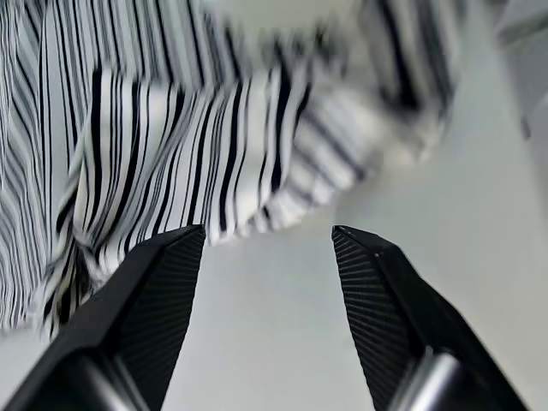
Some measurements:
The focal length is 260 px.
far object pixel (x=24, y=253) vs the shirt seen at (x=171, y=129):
pixel (x=24, y=253)
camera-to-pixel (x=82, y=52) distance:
17cm
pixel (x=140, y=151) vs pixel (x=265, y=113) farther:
pixel (x=140, y=151)
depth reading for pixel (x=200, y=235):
10cm
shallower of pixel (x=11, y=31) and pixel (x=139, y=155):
pixel (x=139, y=155)
